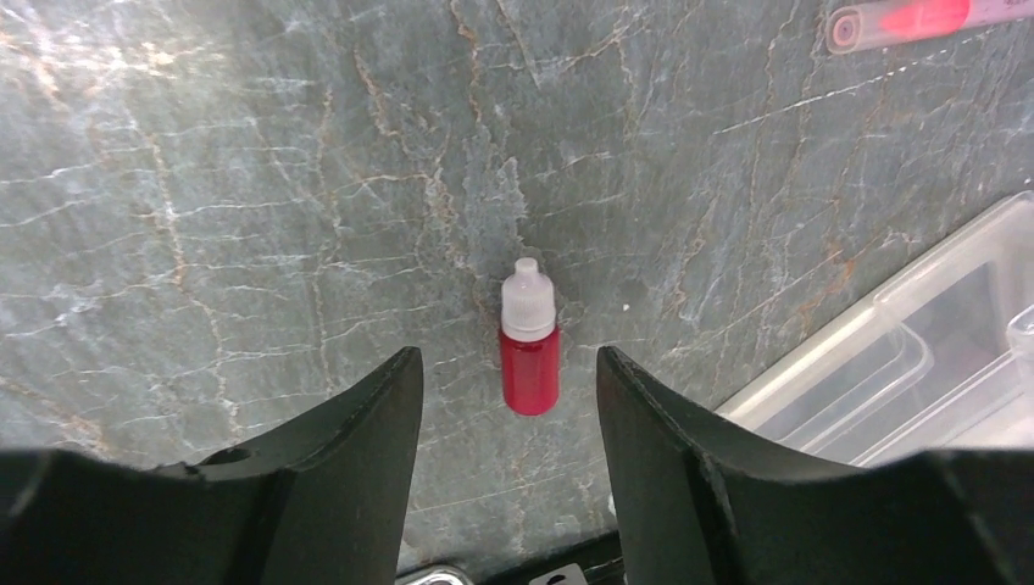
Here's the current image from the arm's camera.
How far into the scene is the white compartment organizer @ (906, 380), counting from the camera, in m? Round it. 0.24 meters.
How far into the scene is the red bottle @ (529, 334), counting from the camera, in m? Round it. 0.17 meters.
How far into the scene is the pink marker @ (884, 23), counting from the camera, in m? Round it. 0.16 meters.
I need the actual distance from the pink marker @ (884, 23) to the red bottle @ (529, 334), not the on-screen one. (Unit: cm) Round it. 14 centimeters.
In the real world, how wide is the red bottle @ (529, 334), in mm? 20 millimeters.
